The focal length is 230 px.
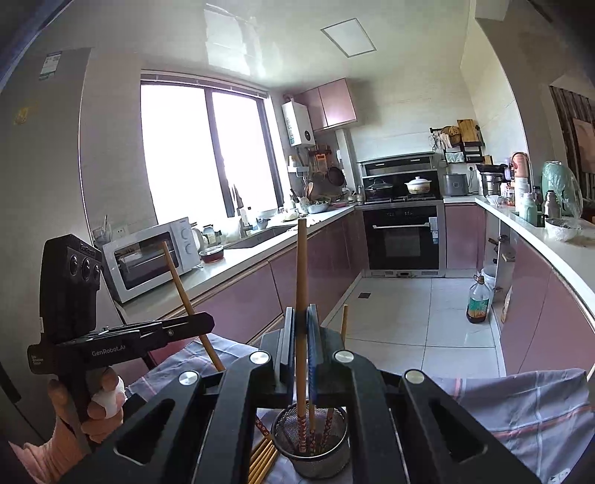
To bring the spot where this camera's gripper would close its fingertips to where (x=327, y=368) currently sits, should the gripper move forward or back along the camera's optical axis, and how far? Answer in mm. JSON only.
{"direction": "back", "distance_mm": 52}

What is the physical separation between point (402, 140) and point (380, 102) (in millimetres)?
530

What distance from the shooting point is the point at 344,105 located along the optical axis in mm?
2085

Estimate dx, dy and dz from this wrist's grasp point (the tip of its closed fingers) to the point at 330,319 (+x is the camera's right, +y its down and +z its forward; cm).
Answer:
(24.7, 44.3, 162.8)

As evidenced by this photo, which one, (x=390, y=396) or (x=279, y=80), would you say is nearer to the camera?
(x=390, y=396)

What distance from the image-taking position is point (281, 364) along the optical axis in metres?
0.08

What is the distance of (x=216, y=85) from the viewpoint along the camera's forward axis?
4.836ft

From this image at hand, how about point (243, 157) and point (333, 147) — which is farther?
point (333, 147)

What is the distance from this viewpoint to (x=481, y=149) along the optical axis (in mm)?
1633

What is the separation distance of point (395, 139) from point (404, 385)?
2726 millimetres

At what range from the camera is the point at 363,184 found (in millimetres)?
2453

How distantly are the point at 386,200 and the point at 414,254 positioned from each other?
0.60 metres

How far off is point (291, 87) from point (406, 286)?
8.092 ft

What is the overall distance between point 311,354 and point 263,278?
3.411 ft

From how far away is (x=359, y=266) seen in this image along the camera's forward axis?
232.0cm

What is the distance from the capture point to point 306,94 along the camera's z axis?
2225mm

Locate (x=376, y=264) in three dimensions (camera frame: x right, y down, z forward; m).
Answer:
(0.812, 0.059, 2.282)

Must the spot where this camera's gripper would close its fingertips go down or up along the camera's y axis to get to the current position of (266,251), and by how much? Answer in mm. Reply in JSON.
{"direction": "up", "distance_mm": 69}

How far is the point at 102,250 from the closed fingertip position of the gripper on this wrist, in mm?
898

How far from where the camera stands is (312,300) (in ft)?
4.99

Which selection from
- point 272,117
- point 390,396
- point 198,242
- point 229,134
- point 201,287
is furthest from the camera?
point 272,117

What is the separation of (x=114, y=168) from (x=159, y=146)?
0.42 m

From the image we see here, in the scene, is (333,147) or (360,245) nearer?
(360,245)

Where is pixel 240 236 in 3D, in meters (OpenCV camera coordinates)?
(-0.416, -0.160, 1.607)

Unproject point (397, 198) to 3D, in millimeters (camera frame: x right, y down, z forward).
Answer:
(965, -588, 2038)

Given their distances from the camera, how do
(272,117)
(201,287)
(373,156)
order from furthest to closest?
(373,156) > (272,117) > (201,287)

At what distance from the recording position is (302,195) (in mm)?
2297
